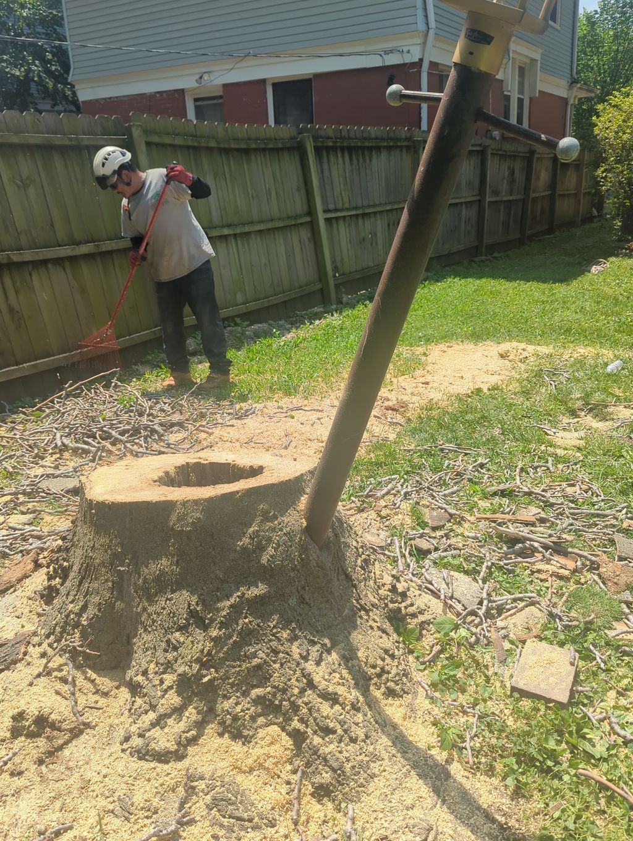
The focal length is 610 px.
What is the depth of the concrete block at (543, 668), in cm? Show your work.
Opposite edges: (516, 664), (574, 680)
True size: about 21.4 cm
Size in the image = sqrt((574 - 516)^2 + (680 - 664)^2) = 60 px
Distance = focal length * true size / size in the image = 610 * 21.4 / 60 = 217.6 cm
